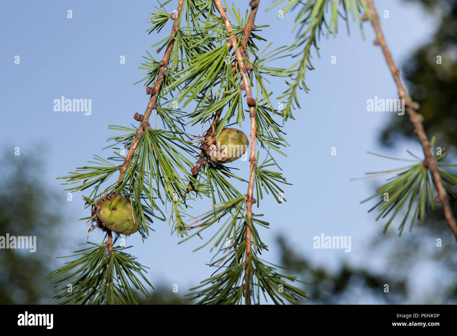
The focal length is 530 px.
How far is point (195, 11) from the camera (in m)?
0.293
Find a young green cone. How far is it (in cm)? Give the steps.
Location: (227, 146)
Endpoints: (206, 155), (246, 136)
Apparent size = sqrt((246 - 206)^2 + (155 - 136)^2) = 44 px
Actual size ≈ 2.1 cm
Distance from the camera = focal length * actual size / apparent size = 530 * 2.1 / 44 = 25.3 cm
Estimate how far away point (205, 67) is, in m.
0.240
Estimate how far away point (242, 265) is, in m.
0.218
